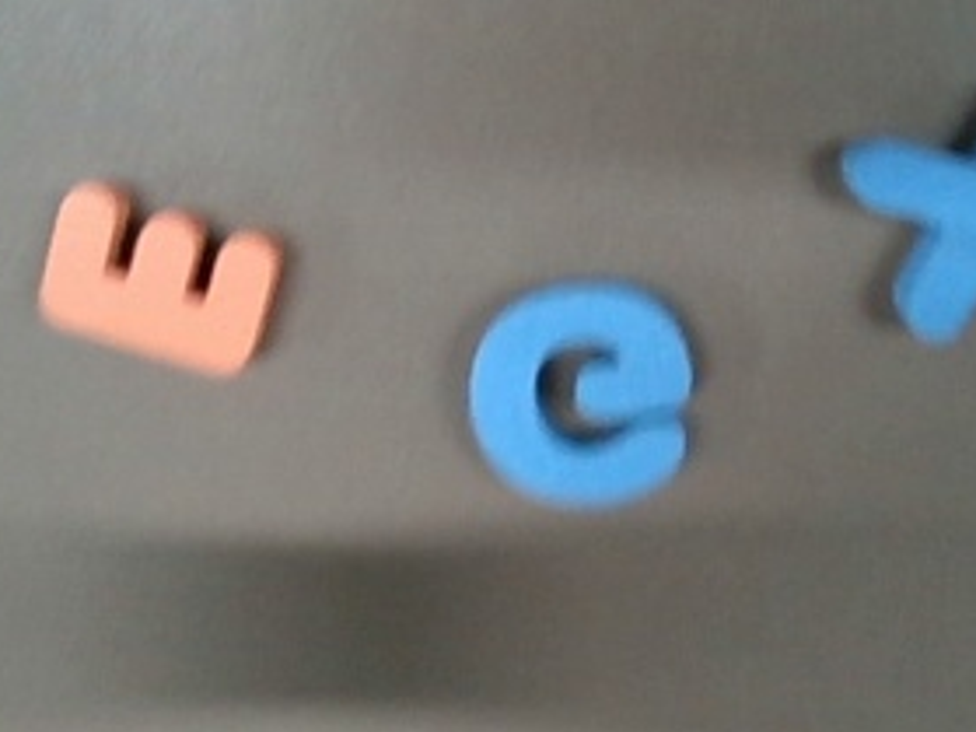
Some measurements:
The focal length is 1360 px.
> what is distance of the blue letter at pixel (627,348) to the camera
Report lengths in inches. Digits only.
7.6
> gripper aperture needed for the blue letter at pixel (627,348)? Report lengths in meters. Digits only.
0.032
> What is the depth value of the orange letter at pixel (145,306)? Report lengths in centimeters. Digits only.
19.4
